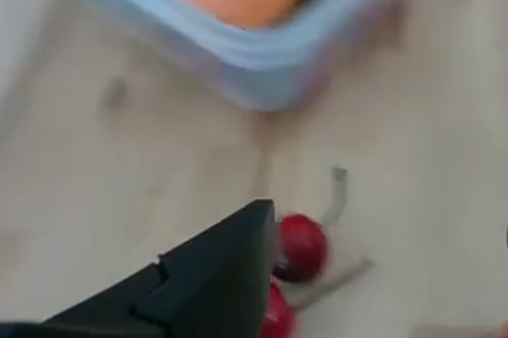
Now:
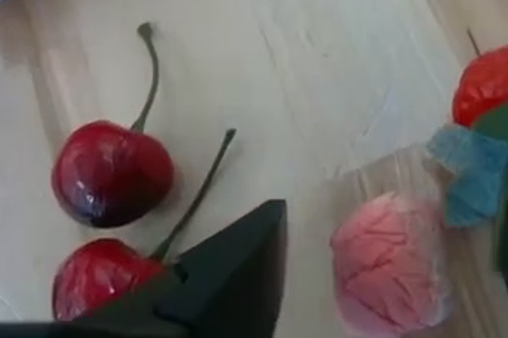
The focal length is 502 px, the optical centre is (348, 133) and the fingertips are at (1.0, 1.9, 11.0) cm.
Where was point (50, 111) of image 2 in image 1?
[260, 184]
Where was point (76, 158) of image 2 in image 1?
[285, 233]
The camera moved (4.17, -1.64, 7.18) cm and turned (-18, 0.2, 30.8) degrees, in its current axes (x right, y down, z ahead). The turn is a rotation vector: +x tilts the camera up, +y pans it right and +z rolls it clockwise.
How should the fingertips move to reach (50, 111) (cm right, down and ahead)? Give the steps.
Match in image 1: (260, 184)
Lens distortion: small
Without the rotation = (260, 184) rotated by (18, -0.2, -30.8) degrees = (255, 71)
Parallax in x = 255 - 50 = 205 px
Pixels from centre = 255 - 348 = -93 px
Depth = (focal length * move right - pixels from centre * move ahead) / parallax = (502 * 4.17 - (-93) * 7.18) / 205 = (2093.34 - (-667.74)) / 205 = 2761.08 / 205 = 13.5 cm
Right of the camera = (x - centre x) * depth / focal length = (50 - 348) * 13.5 / 502 = -8.0 cm
Down from the camera = (y - centre y) * depth / focal length = (111 - 133) * 13.5 / 502 = -0.6 cm
Offset = (right, down, depth) - fingertips = (-8.0, -0.6, 13.5) - (1.0, 1.9, 11.0) = (-9.0, -2.5, 2.5) cm
Between the fingers? no
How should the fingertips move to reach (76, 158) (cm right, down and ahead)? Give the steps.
Match in image 1: (285, 233)
Lens distortion: small
Without the rotation = (285, 233) rotated by (18, -0.2, -30.8) degrees = (302, 99)
Parallax in x = 302 - 76 = 226 px
Pixels from centre = 302 - 348 = -46 px
Depth = (focal length * move right - pixels from centre * move ahead) / parallax = (502 * 4.17 - (-46) * 7.18) / 226 = (2093.34 - (-330.28)) / 226 = 2423.62 / 226 = 10.7 cm
Right of the camera = (x - centre x) * depth / focal length = (76 - 348) * 10.7 / 502 = -5.8 cm
Down from the camera = (y - centre y) * depth / focal length = (158 - 133) * 10.7 / 502 = 0.5 cm
Offset = (right, down, depth) - fingertips = (-5.8, 0.5, 10.7) - (1.0, 1.9, 11.0) = (-6.8, -1.4, -0.3) cm
Between the fingers? no
